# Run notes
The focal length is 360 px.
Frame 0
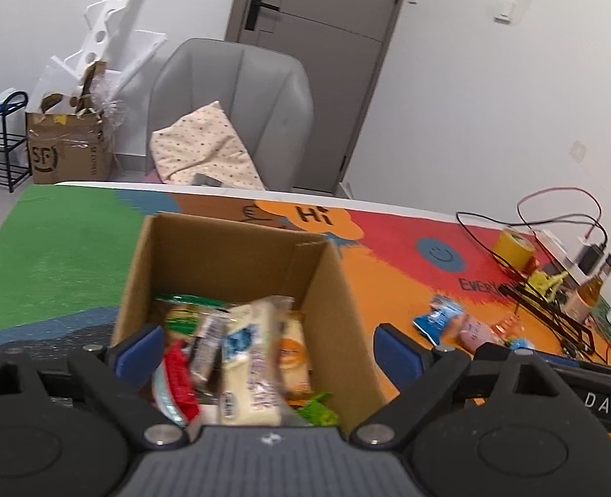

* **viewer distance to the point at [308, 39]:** 169.9 centimeters
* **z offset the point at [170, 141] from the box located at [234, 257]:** 60.2 centimeters
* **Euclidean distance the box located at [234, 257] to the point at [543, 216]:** 101.8 centimeters
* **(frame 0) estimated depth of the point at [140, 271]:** 23.6 centimeters
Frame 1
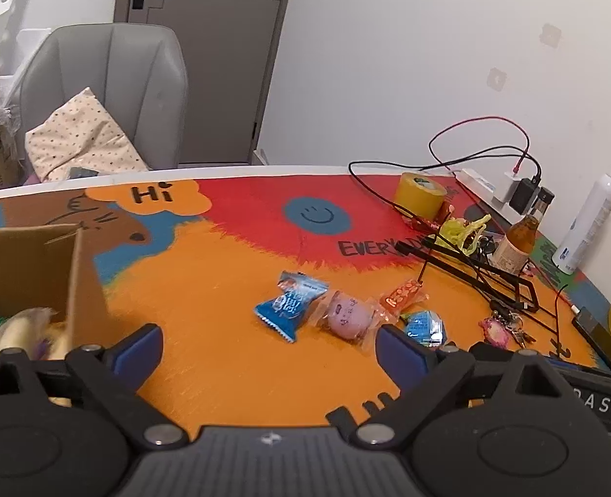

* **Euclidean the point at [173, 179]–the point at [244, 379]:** 32.0 centimeters
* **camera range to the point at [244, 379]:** 27.1 centimeters
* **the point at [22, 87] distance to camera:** 65.2 centimeters
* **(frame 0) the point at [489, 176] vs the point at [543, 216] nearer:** the point at [543, 216]
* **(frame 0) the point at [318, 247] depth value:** 31.5 centimeters
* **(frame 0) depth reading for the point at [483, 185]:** 119.2 centimeters
